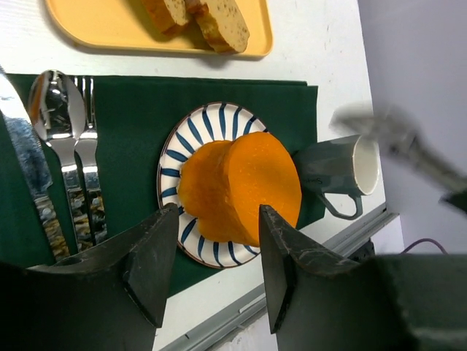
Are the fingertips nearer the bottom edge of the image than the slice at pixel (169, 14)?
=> yes
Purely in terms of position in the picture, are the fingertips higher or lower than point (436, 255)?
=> higher
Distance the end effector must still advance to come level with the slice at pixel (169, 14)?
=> approximately 0.23 m
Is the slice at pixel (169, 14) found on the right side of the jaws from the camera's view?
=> no
